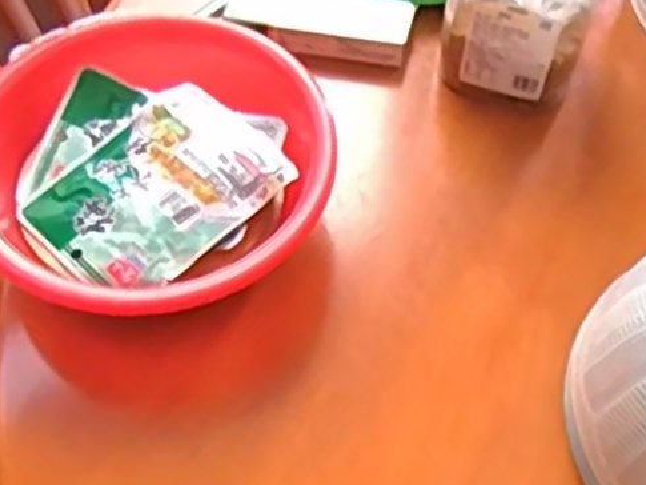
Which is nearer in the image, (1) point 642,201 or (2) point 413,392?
(2) point 413,392

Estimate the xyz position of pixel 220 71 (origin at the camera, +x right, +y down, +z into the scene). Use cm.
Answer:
(-7.0, -11.7, 64.9)

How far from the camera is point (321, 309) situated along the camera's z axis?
612mm

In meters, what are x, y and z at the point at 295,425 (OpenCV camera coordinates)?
(-0.017, 0.112, 0.570)

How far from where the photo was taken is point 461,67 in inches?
27.36

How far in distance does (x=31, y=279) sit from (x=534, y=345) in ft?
1.025

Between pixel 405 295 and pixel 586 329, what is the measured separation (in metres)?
0.119

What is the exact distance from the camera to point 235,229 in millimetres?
595

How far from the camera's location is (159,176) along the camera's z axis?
2.005 ft

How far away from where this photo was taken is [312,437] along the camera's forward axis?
56.5 centimetres

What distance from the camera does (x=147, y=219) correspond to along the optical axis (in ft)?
1.973

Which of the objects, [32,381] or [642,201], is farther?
[642,201]

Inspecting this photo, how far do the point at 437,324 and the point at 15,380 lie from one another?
0.267 m

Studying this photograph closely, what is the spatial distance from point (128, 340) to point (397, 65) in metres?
0.303

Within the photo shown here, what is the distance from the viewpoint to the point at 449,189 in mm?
667

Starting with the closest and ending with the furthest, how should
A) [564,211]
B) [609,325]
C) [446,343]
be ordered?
1. [609,325]
2. [446,343]
3. [564,211]

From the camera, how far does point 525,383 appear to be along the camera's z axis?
583 mm

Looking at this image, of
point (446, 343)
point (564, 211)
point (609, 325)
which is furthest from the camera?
point (564, 211)

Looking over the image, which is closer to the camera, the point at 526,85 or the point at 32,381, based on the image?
the point at 32,381

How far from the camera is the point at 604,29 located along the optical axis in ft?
2.495

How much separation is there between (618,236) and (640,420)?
0.199 m

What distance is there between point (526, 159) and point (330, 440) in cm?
26.5

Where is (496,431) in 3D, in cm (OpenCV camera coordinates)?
(10.6, 11.5, 56.3)
